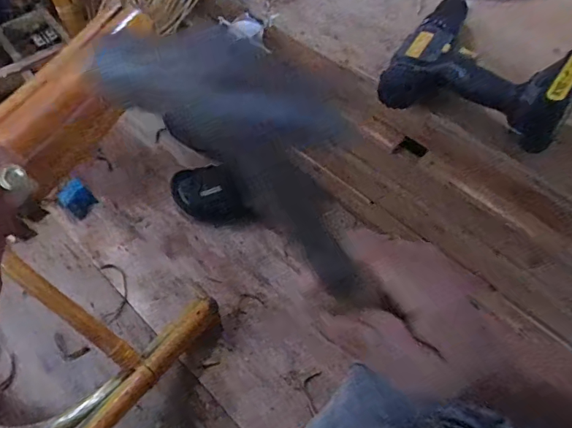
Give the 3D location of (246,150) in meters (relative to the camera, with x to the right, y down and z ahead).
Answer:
(-0.075, -0.119, 0.845)

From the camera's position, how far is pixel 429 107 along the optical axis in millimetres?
604

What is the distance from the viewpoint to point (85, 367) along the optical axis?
717 millimetres

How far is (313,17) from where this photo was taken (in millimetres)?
670

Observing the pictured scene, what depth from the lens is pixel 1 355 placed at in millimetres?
702

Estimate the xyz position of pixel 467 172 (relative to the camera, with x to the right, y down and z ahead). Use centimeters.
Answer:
(23.6, -5.4, 60.8)

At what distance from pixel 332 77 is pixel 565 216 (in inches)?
13.56

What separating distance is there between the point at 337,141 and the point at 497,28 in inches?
12.71

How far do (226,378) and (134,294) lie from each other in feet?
0.719

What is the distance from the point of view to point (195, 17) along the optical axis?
0.749 m

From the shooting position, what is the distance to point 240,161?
0.860 meters

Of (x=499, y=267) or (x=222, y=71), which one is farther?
(x=222, y=71)

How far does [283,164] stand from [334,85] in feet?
0.670

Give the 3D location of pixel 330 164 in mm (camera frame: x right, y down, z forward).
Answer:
(74, -83, 768)

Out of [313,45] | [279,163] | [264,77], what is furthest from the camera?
[279,163]

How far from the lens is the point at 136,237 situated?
0.825 meters

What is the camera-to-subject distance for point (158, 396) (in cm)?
69.3

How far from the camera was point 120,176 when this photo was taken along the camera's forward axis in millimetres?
897

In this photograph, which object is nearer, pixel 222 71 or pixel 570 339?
pixel 570 339

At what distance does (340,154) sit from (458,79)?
21.8cm

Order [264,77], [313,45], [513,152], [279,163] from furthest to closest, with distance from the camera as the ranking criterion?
[279,163] > [264,77] > [313,45] > [513,152]

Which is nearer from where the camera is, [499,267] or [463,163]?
[463,163]

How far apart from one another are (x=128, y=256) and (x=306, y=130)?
39.0 cm
